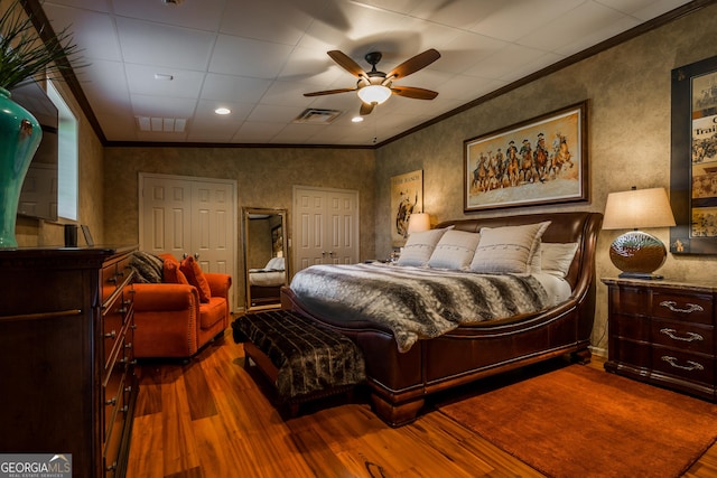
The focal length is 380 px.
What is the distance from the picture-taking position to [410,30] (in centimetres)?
296

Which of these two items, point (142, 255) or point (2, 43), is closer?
point (2, 43)

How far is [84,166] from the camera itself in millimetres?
3951

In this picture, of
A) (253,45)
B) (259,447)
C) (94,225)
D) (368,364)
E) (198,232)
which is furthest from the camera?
(198,232)

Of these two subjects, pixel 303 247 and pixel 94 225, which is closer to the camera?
pixel 94 225

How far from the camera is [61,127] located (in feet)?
11.0

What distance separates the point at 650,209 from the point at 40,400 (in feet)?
11.6

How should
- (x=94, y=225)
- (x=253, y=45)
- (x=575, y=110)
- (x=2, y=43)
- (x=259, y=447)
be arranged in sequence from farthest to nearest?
(x=94, y=225) → (x=575, y=110) → (x=253, y=45) → (x=259, y=447) → (x=2, y=43)

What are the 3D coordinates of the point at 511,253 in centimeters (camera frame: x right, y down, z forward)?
(133, 13, 328)

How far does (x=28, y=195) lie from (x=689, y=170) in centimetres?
426

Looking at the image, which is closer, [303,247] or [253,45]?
[253,45]

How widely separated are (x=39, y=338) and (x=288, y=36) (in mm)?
2645

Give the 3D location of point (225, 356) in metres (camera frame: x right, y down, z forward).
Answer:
(-1.24, 1.10, 3.54)

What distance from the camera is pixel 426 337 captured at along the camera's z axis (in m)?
2.28

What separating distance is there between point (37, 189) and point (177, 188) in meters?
3.64

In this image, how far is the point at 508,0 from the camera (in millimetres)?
2625

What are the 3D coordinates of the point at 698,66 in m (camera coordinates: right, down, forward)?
(2.49, -1.27, 2.77)

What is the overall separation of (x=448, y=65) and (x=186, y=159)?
399 centimetres

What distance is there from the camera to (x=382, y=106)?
15.5ft

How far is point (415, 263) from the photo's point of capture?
4.23 meters

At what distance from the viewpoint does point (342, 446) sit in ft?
6.59

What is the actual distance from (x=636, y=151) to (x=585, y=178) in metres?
0.46

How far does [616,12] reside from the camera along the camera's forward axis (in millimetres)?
2863
